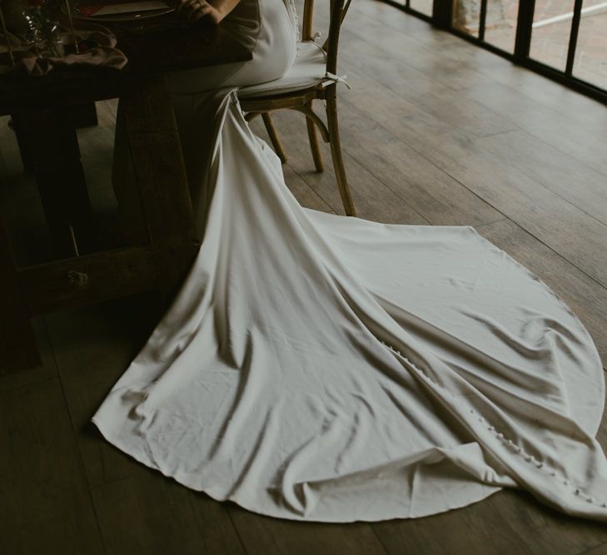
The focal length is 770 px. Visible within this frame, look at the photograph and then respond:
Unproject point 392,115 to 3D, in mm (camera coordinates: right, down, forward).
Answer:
(373, -679, 3232)

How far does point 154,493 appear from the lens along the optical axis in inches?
59.7

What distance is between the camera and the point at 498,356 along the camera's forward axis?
1.80m

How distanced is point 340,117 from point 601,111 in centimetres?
107

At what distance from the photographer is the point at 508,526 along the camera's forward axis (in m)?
1.42

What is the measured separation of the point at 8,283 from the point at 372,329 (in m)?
0.84

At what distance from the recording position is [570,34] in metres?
3.33

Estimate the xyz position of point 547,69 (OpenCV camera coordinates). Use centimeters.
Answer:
(111, -95, 352)

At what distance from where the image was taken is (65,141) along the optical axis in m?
2.09

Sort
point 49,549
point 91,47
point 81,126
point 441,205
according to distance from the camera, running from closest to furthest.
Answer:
point 49,549 < point 91,47 < point 441,205 < point 81,126

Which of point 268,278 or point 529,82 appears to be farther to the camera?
point 529,82

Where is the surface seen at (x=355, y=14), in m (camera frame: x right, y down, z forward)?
(0.30, -1.54, 4.52)

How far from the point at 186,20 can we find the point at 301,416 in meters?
0.97

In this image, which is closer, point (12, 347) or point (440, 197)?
point (12, 347)

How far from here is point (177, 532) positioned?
143 cm

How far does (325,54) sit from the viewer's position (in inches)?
93.7

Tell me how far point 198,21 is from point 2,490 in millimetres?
1148

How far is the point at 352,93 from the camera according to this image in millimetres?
3449

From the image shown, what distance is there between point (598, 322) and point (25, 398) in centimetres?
141

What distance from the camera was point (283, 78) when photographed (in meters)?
2.19

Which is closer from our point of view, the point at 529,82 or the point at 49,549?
the point at 49,549

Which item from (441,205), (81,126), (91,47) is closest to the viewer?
(91,47)

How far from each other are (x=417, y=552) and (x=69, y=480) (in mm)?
702
